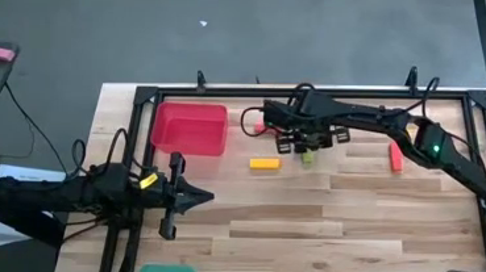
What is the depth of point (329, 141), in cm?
105.7
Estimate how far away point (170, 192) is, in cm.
86.8
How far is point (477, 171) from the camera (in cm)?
88.4
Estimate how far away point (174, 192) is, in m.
0.881
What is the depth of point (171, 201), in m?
0.856
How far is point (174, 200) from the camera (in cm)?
85.7
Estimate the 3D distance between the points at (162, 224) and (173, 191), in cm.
8.2
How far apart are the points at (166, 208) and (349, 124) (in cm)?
40.7
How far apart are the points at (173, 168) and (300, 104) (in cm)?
30.3
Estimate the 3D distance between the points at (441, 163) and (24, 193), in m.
0.852
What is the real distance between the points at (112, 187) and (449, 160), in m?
0.656
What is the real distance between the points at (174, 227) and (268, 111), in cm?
32.3
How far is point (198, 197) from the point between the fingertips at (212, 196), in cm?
3.0
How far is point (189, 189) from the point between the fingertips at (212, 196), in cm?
5.0
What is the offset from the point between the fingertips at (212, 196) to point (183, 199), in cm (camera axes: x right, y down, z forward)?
-5.5, 0.4, -2.1
